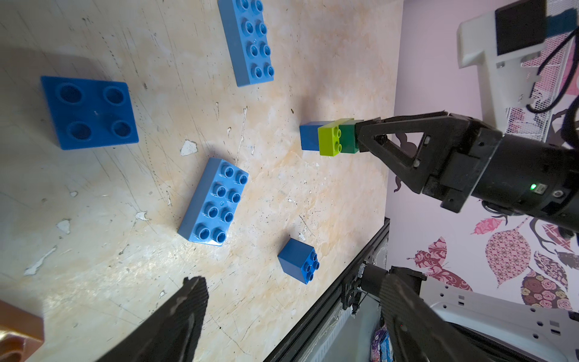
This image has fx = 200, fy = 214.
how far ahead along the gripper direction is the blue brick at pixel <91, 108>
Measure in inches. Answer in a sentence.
Along where the gripper points, the separation between its tips and the blue brick at pixel <91, 108> is 1.6 in.
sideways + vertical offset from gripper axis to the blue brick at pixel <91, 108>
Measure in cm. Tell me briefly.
Go 10.0 cm to the left and 7.0 cm up.
